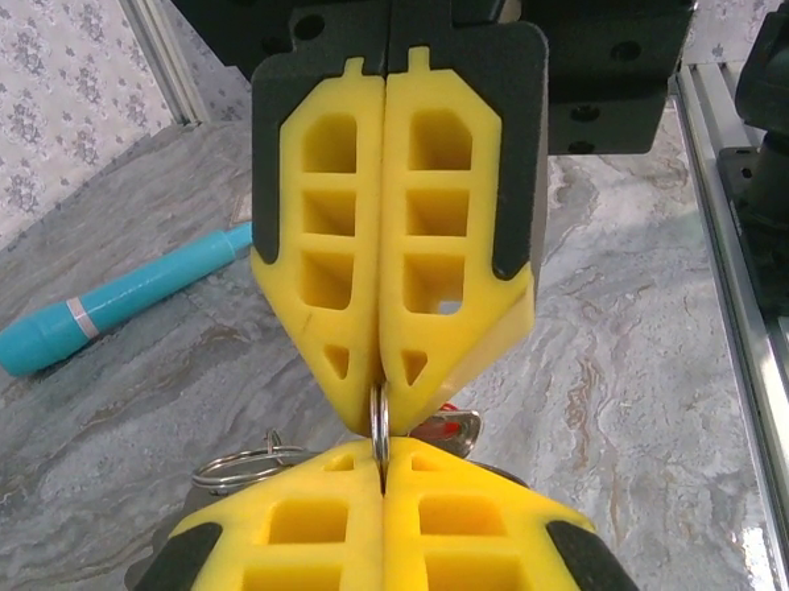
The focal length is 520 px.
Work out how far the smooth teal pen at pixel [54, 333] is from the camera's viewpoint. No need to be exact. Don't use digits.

forty centimetres

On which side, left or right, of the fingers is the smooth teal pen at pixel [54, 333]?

left

